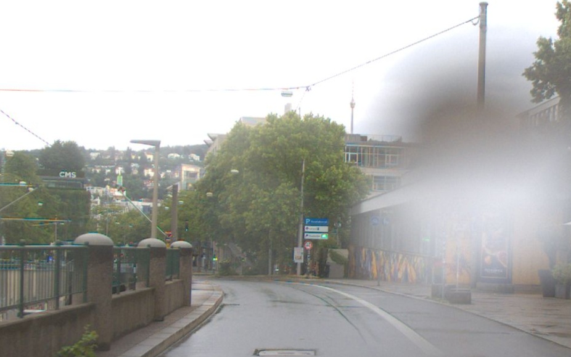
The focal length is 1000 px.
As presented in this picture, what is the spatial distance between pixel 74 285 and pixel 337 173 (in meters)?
68.5

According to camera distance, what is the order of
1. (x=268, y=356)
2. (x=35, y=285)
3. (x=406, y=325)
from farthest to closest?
(x=406, y=325), (x=268, y=356), (x=35, y=285)

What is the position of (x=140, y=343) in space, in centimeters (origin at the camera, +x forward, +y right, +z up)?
(1399, -201, -220)

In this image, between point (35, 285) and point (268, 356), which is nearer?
point (35, 285)

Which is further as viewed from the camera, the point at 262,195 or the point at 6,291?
the point at 262,195

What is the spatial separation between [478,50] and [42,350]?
33.3 m

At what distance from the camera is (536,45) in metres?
38.1

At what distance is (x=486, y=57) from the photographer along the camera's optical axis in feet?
134

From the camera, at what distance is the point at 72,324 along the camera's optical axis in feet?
37.4

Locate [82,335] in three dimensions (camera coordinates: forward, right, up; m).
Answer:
(11.85, -2.37, -1.76)

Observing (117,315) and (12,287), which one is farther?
(117,315)

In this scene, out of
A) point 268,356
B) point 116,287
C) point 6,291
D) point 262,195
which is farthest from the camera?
point 262,195

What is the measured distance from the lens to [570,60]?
37645 mm

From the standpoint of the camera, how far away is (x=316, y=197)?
262 ft

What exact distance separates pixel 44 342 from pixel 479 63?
33.0 meters

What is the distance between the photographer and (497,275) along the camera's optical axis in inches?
1513

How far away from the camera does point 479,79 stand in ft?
134

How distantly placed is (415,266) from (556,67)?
1507 centimetres

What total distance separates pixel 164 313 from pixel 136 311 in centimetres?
232

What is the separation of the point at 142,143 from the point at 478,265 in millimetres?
23428

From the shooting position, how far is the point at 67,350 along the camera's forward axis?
10.6m

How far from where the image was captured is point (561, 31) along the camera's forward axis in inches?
1638

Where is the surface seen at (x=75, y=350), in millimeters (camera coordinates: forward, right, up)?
(10609, -2199, -1727)
